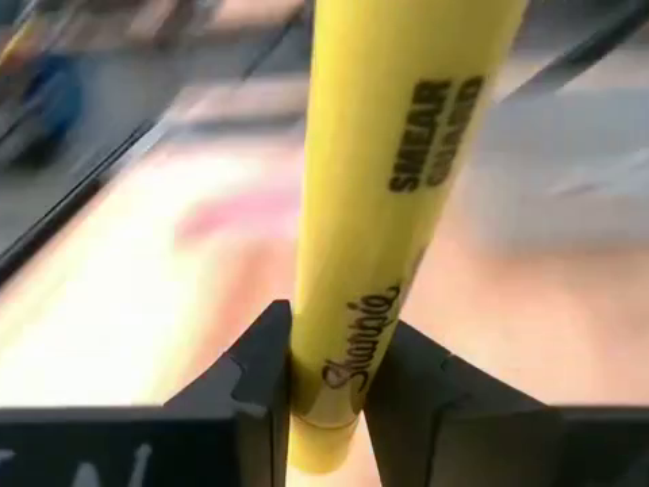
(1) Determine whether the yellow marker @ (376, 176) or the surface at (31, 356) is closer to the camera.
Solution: the yellow marker @ (376, 176)
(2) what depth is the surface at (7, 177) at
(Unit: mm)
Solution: 2463 mm
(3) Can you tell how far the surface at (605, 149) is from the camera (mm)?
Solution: 427 mm
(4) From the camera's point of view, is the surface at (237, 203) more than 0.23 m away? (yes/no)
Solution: yes
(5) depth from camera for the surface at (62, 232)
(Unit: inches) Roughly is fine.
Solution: 19 in
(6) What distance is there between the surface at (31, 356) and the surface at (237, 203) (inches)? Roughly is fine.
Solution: 9 in
